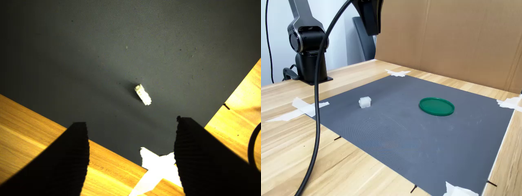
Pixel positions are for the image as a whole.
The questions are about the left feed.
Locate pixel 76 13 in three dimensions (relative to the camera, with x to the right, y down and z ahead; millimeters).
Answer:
(-56, -87, 258)

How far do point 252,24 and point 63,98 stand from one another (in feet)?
0.731

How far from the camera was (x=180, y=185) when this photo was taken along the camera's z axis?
1.051ft

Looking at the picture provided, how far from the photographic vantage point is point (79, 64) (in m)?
0.272

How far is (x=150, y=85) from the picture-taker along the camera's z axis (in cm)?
28.2

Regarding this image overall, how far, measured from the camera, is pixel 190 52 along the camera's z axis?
0.899ft

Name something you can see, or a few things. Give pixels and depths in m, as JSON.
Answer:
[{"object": "terminal", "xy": [143, 94], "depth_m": 0.270}]

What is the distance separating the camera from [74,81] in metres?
0.277

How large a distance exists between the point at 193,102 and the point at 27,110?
7.52 inches

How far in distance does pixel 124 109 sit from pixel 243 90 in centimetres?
14.0

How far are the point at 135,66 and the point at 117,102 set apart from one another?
46mm

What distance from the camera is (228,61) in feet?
0.915

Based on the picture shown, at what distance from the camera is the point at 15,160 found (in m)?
0.303

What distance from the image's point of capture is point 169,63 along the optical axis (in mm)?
276

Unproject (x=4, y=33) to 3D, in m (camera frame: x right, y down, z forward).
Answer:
(-0.131, -0.067, 0.260)
